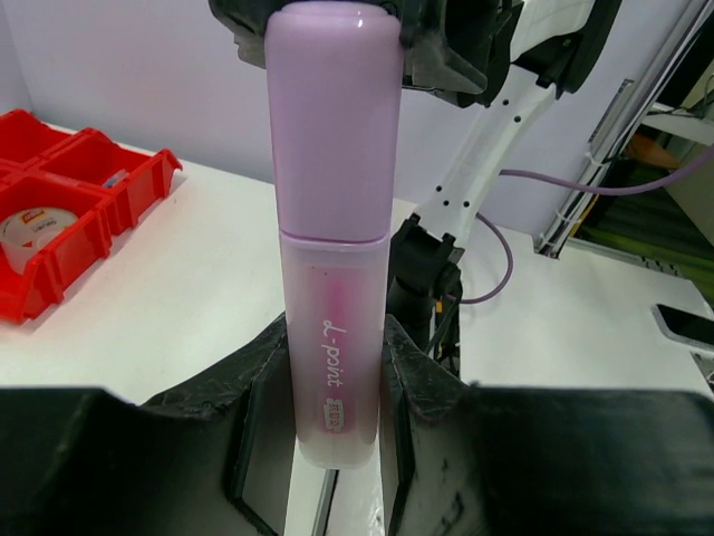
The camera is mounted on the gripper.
Prompt: How far into the scene is the pink highlighter at pixel <335, 223>, counting from the camera? In centimetres, please. Answer in a sentence.
Response: Relative to the camera, the pink highlighter at pixel <335, 223> sits at a depth of 9.4 centimetres.

Prompt: How far into the scene is the spot at pixel <212, 143>, counting from the camera? In centimetres, please. Answer in a sentence.
Response: Relative to the camera, the spot at pixel <212, 143> sits at a depth of 80.0 centimetres.

Prompt: How far into the scene is the spot at pixel <713, 408>, counting from the camera? In centimetres, please. Answer in a sentence.
Response: Relative to the camera, the spot at pixel <713, 408> sits at a depth of 3.4 centimetres.

Prompt: How far into the scene is the spot at pixel <248, 350>, counting from the camera? In centimetres, please. Answer in a sentence.
Response: Relative to the camera, the spot at pixel <248, 350> sits at a depth of 10.5 centimetres.

Prompt: How far into the scene is the spot at pixel <224, 107>, counting from the camera? In centimetres, please. Answer in a sentence.
Response: Relative to the camera, the spot at pixel <224, 107> sits at a depth of 75.5 centimetres.

Prompt: How far into the scene is the spot at pixel <695, 258>, counting from the camera? In centimetres, please. Answer in a sentence.
Response: Relative to the camera, the spot at pixel <695, 258> sits at a depth of 265.9 centimetres.

